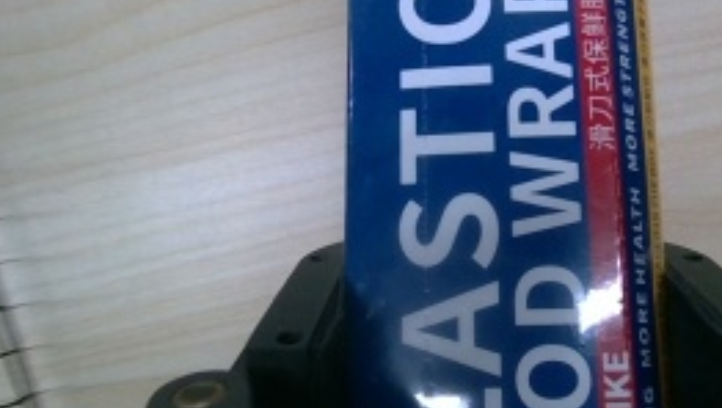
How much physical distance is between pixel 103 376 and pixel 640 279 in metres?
0.16

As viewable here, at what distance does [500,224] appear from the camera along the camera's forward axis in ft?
0.26

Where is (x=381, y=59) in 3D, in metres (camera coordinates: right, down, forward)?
(0.003, -0.021, 0.089)

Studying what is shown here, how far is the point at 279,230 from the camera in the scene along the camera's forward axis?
180 mm

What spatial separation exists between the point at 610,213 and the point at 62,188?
0.16 m

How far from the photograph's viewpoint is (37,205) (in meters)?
0.18

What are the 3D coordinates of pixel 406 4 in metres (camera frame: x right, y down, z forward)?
(0.007, -0.030, 0.092)

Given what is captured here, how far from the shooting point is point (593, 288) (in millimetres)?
76

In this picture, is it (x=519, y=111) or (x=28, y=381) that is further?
(x=28, y=381)

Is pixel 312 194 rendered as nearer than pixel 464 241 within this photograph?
No

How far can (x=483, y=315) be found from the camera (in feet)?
0.25

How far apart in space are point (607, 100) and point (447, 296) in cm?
3.7

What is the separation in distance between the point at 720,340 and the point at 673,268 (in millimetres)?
17

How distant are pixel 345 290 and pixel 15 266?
13.9cm

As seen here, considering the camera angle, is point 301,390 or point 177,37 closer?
point 301,390

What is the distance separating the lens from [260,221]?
0.18 meters

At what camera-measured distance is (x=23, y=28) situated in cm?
18.6

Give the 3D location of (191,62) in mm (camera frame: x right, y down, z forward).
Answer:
(-48, -40, 184)

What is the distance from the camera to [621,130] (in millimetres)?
82

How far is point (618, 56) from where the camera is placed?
0.280ft

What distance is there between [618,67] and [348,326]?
0.05m
